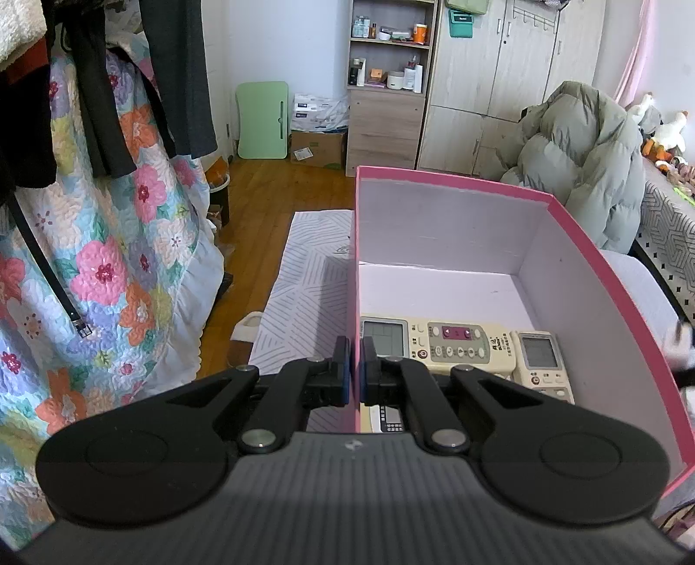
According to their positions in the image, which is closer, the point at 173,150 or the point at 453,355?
the point at 453,355

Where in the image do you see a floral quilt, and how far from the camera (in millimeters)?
(108,260), 549 millimeters

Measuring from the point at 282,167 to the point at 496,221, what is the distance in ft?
6.794

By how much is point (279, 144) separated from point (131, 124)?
5.452 feet

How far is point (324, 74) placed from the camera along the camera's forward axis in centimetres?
188.8

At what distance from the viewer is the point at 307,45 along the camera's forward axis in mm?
1757

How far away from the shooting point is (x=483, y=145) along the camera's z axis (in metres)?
1.868

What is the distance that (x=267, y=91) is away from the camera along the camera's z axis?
6.479 feet

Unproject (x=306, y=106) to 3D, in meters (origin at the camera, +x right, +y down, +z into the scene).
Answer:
(-0.284, -1.048, 1.915)

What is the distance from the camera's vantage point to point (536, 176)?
93.8 centimetres

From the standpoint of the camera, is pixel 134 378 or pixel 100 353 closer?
pixel 100 353

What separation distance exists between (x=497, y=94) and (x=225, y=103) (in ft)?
5.919

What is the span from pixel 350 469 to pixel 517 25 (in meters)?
2.148

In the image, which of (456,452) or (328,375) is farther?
(328,375)

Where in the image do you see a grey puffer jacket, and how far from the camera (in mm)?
(577, 147), 790 mm

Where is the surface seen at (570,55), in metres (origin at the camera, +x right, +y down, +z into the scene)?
(1.399, -1.351, 1.360)

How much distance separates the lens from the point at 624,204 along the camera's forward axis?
68.5 cm

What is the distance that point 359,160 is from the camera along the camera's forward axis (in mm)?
2026

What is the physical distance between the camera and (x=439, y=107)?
1732 mm

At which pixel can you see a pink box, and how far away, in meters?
[456, 243], 0.317 meters
